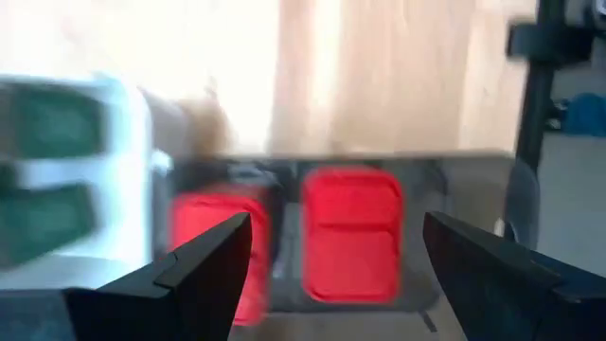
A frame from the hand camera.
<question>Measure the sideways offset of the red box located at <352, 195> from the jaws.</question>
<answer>right by 0.5 inches</answer>
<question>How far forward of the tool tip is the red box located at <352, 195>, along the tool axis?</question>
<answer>about 1.5 inches</answer>
